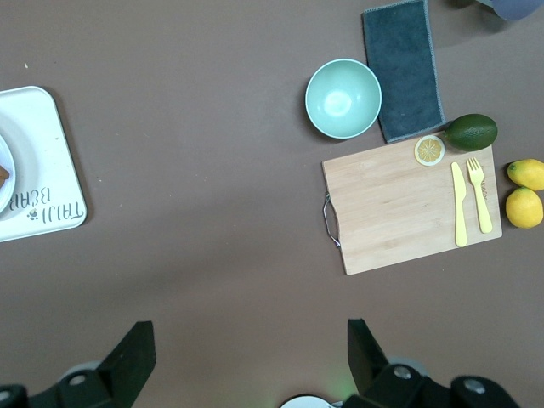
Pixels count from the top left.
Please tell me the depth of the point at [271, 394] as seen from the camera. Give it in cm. 71.3 centimeters
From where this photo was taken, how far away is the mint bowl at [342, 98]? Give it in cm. 60.4 centimeters
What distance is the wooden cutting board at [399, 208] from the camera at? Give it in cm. 64.5 centimeters
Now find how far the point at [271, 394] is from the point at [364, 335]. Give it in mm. 688 millimeters
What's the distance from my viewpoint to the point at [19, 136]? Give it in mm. 601 millimeters
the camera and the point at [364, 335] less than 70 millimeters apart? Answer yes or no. no
